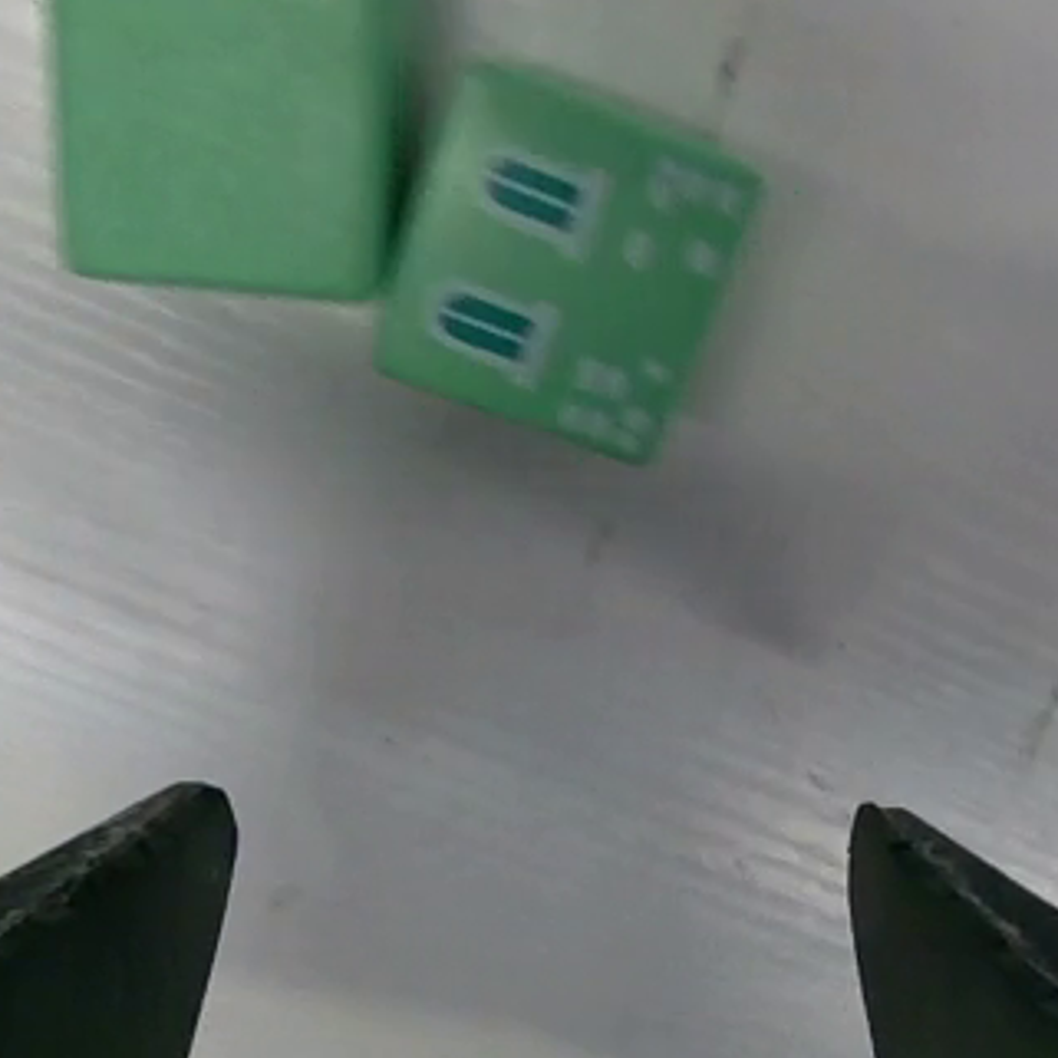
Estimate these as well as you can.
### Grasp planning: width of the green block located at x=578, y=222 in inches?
1.1 inches.

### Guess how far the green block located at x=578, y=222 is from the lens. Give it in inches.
4.6 inches.

